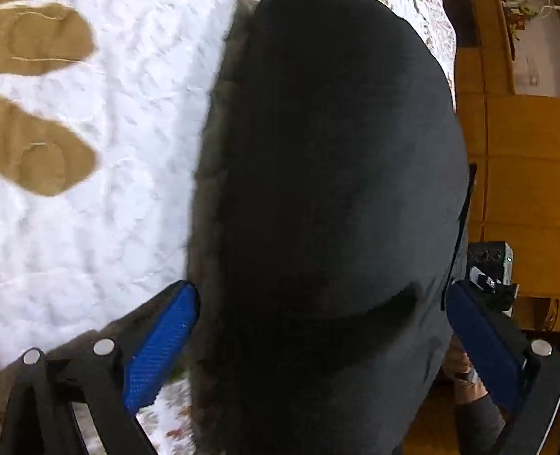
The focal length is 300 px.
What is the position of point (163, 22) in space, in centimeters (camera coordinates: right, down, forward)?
(-4.4, -6.9, 8.2)

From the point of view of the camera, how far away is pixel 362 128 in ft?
0.299

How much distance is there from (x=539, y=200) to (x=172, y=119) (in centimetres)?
175.8

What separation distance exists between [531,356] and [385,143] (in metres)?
0.083

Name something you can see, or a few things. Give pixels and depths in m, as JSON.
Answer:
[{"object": "pants", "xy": [326, 194], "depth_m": 0.095}, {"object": "quilt", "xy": [90, 154], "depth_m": 0.077}]

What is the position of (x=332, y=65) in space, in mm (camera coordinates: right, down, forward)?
(16, -54, 89)

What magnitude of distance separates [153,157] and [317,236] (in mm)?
61

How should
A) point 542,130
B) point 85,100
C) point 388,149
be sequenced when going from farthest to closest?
1. point 542,130
2. point 388,149
3. point 85,100

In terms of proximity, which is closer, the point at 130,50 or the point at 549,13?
the point at 130,50

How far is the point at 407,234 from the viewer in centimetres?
10.4

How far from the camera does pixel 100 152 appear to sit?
0.079m

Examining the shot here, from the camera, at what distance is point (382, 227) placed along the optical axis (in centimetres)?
9.8

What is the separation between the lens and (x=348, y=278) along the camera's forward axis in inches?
3.87

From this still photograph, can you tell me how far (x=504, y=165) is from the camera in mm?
1257

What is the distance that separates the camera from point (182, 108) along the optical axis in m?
0.098

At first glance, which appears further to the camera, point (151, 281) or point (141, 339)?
point (151, 281)

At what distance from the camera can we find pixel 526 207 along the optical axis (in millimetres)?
1208

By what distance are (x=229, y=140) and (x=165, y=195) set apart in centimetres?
3.5
